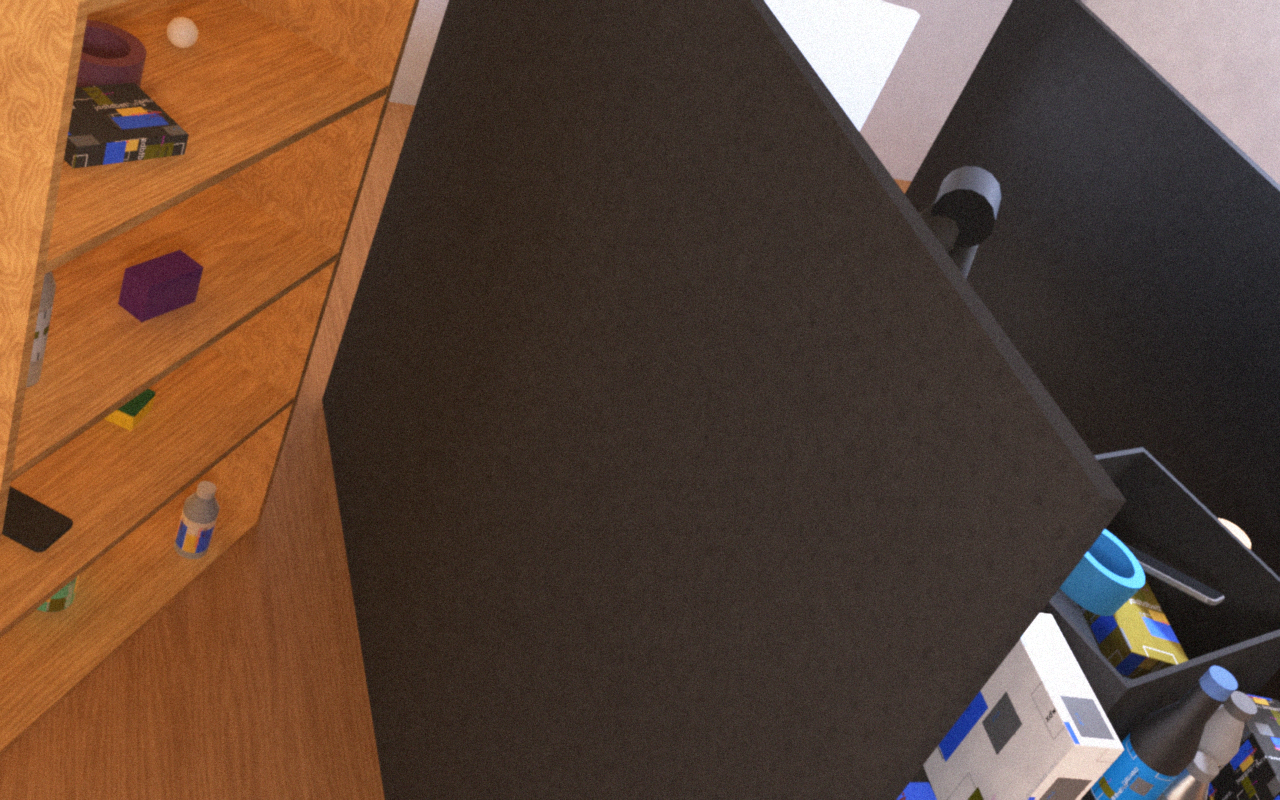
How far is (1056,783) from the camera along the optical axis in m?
1.30

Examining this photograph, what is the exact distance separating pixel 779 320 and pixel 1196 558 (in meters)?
0.78

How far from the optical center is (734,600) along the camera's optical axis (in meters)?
1.32

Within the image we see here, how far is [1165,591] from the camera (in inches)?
71.23

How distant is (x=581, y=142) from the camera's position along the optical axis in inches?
70.52

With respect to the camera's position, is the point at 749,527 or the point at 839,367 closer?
the point at 839,367

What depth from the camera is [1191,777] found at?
4.761ft

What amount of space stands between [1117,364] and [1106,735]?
1.17 m

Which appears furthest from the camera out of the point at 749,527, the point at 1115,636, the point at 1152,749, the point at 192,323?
the point at 192,323

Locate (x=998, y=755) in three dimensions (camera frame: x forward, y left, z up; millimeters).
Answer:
(1362, -343, -340)

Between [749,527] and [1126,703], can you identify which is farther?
[1126,703]

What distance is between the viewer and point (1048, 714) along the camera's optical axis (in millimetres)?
1306

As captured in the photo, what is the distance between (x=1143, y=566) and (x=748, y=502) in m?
0.60

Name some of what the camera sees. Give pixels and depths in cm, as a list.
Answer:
- bottle (1163,742): 140.5 cm

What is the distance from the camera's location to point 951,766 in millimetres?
1425

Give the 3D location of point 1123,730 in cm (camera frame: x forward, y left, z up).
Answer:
(151.5, -51.4, -35.2)

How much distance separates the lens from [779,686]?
1.24 meters

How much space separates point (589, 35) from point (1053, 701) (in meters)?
1.00
